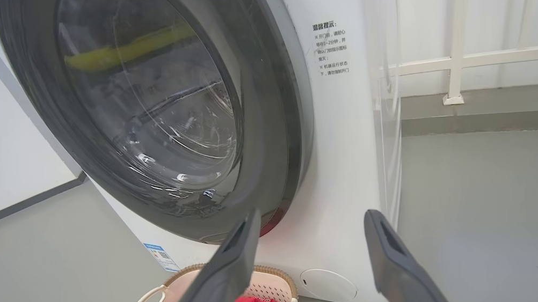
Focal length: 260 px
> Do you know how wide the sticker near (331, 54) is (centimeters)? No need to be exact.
3
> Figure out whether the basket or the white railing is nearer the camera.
basket
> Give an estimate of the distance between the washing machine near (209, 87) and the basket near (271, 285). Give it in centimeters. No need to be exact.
35
